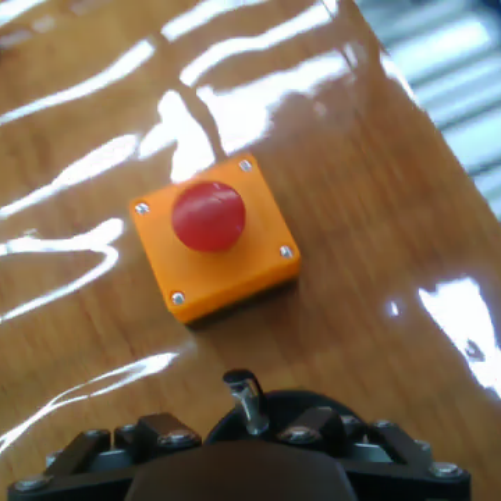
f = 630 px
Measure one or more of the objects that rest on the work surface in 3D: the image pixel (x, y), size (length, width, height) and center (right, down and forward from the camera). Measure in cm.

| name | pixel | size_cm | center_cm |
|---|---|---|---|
| orange emergency stop button | [217, 238] | [7.5, 7.3, 9.4] | [-1.8, -0.5, 35.8] |

